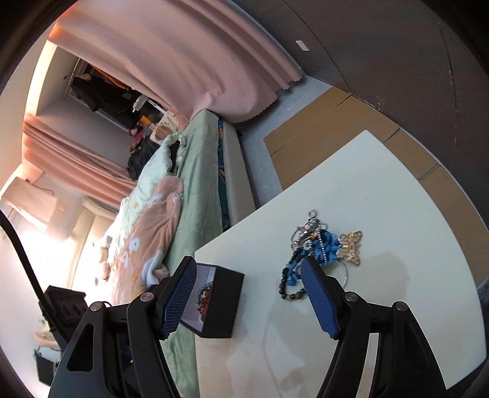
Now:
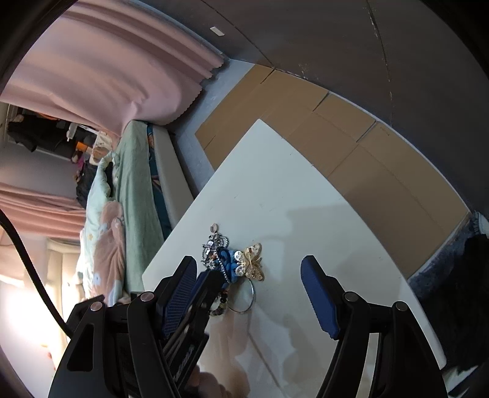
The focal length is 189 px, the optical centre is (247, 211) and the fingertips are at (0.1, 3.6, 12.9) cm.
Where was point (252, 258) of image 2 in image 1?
[353, 243]
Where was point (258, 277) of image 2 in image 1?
[355, 262]
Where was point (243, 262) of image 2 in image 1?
[345, 245]
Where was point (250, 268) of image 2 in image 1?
[350, 252]
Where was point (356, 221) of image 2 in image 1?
[444, 226]
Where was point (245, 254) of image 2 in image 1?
[349, 238]
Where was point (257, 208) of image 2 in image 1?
[361, 202]
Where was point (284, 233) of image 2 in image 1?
[385, 226]
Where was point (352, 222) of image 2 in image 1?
[439, 225]
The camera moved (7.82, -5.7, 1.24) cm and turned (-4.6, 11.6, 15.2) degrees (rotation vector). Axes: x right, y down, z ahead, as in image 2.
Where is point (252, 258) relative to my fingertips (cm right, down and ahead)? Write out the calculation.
In image 1: (353, 243)
Lens distortion: too large to triangulate
Depth by eye ≈ 19.8 cm
Right of the camera ≈ 0.5 cm
Down from the camera ≈ 5.1 cm
Offset = (right, down, depth) − fingertips = (0.5, 5.1, 19.8) − (0.1, 3.6, 12.9) = (0.4, 1.5, 6.9) cm
Between the fingers? no
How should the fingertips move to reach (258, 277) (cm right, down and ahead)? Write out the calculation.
In image 1: (355, 262)
Lens distortion: too large to triangulate
Depth by eye ≈ 19.3 cm
Right of the camera ≈ 1.2 cm
Down from the camera ≈ 7.1 cm
Offset = (right, down, depth) − fingertips = (1.2, 7.1, 19.3) − (0.1, 3.6, 12.9) = (1.1, 3.5, 6.4) cm
Between the fingers? no
